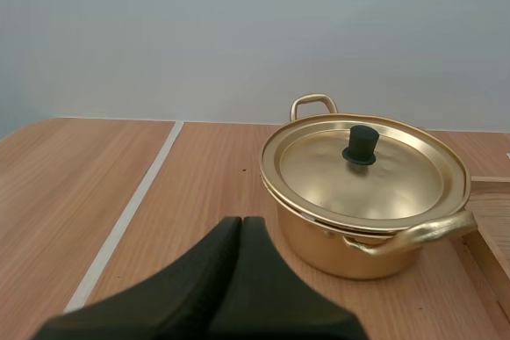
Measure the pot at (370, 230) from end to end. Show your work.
Actual size ≈ 15.9 cm
Opposite edges: (260, 160), (465, 234)
Size in pixels = √((465 − 260)² + (234 − 160)²) = 218 px
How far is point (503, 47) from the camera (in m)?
0.43
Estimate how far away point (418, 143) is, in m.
0.32
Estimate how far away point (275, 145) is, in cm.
30.9
